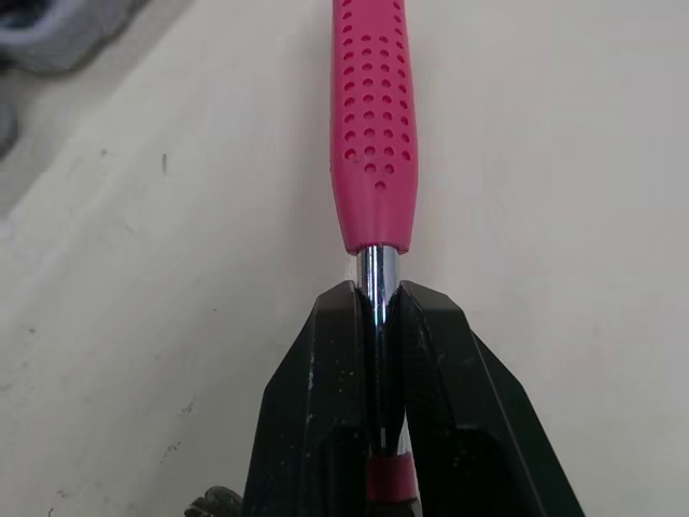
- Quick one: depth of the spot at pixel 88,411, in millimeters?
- 121 mm.
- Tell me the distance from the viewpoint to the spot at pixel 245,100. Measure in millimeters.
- 155 mm.
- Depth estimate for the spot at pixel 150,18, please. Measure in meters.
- 0.157 m.
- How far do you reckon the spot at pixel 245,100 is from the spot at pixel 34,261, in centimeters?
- 8.8 cm.
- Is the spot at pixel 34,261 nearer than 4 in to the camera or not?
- No.
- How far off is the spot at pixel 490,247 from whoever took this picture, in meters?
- 0.145 m.
